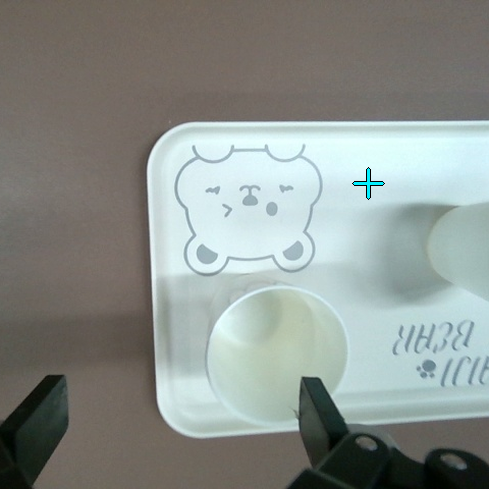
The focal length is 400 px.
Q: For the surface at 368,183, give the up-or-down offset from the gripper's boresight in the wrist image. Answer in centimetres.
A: 9.8 up
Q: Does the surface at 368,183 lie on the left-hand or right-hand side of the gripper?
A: right
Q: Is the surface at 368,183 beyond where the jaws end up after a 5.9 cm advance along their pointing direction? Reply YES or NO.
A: YES.
